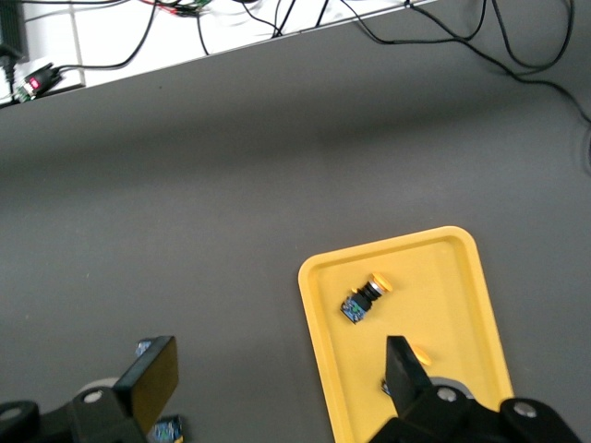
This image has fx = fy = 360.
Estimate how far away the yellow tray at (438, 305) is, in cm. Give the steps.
Physical span ≈ 26.5 cm
Opposite edges: (315, 354), (493, 312)
Span in pixels = √((493 − 315)² + (354 − 312)²) = 183 px
Depth = focal length × physical span ÷ span in pixels = 360 × 26.5 ÷ 183 = 52.1 cm
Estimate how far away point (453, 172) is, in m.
0.55
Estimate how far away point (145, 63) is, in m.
0.67
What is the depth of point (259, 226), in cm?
58.7
